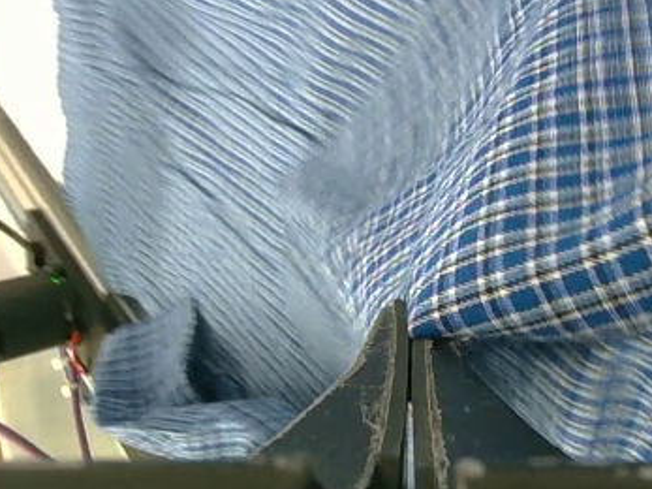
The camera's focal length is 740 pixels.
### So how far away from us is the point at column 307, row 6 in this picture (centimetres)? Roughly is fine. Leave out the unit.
29

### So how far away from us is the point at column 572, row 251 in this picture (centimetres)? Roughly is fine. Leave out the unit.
12

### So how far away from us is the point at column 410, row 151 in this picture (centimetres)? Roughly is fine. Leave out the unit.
25

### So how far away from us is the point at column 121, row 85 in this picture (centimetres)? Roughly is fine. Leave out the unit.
47

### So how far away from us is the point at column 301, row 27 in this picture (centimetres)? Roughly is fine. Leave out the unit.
30

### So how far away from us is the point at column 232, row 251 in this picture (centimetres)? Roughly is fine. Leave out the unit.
39

